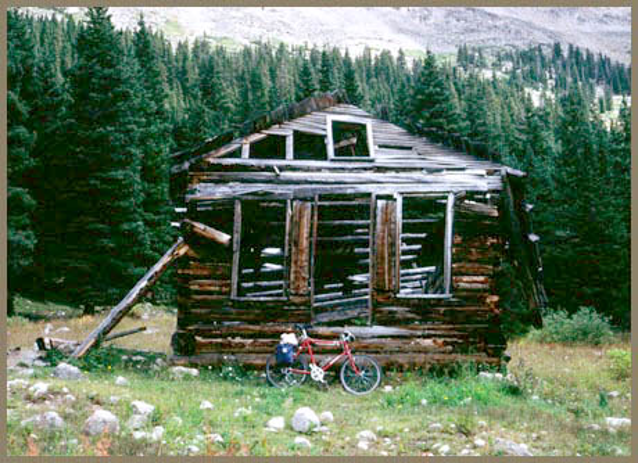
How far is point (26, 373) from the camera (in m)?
10.99
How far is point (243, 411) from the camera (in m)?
8.71
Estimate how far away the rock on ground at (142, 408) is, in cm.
824.2
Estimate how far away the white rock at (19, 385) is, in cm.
938.3
